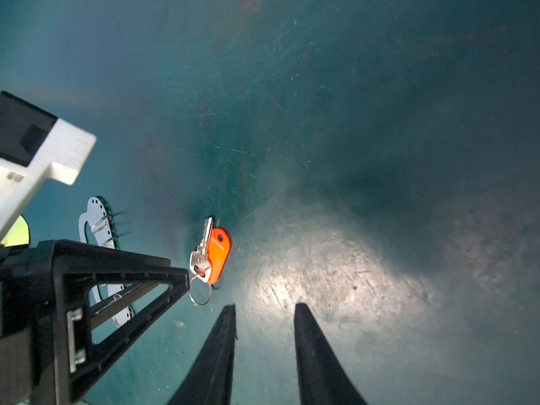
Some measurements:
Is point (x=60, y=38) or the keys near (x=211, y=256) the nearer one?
The keys near (x=211, y=256).
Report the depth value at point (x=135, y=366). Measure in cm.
27.9 cm.
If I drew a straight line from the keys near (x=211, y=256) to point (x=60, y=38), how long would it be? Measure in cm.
29.4 cm.
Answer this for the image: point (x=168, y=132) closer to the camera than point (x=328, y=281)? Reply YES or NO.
NO.
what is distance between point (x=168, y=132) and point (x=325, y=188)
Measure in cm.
14.0 cm.
